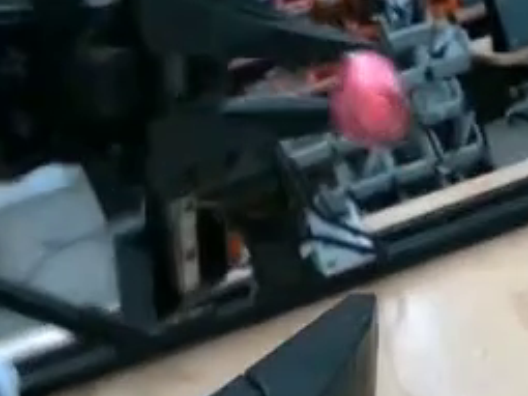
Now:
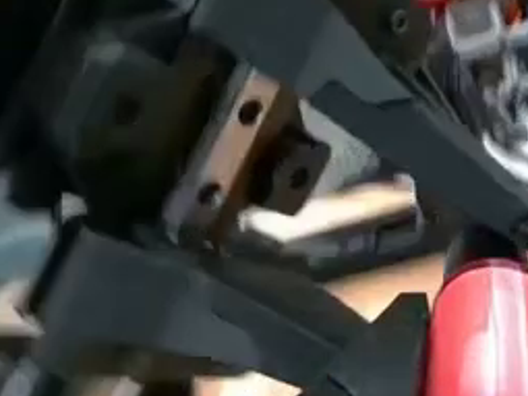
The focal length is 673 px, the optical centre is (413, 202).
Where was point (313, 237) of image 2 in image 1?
hidden
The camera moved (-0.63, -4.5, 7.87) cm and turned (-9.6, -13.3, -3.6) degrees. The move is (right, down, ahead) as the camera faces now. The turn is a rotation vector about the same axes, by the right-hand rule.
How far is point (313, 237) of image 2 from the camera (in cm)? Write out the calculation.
Same point in image 1: hidden, so can't triangulate
Estimated depth ≈ 57.3 cm
